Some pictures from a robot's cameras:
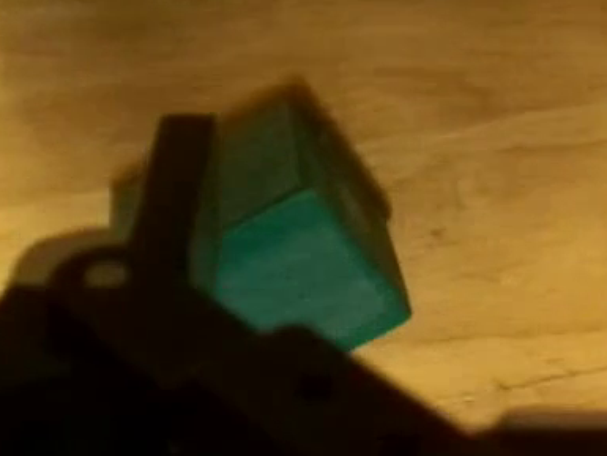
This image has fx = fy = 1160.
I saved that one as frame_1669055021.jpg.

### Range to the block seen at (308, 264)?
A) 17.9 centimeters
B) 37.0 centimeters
A

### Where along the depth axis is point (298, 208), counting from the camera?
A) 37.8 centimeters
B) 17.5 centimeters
B

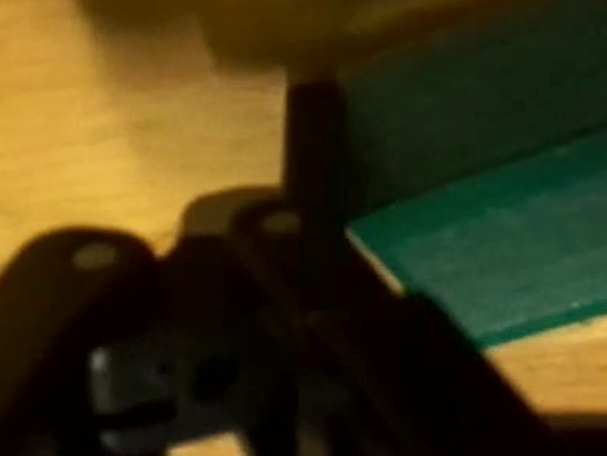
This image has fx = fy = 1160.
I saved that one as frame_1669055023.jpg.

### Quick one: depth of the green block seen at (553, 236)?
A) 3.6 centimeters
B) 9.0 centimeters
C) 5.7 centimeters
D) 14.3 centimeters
D

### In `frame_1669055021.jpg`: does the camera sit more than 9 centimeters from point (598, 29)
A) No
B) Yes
B

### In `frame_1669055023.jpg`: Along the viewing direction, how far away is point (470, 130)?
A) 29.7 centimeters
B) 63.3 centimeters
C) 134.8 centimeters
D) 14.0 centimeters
D

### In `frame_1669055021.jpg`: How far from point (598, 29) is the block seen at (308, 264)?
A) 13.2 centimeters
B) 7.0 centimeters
B

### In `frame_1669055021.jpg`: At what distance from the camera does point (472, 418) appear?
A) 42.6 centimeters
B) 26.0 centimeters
B

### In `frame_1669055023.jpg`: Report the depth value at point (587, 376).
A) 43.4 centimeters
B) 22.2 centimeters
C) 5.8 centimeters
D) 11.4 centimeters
B

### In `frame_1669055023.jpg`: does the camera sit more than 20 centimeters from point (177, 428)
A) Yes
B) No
B

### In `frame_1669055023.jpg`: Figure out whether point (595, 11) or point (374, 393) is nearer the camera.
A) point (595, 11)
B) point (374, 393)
B

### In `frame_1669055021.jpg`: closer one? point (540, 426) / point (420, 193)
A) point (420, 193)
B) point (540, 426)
B

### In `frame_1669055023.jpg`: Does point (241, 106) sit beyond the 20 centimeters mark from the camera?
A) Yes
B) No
B

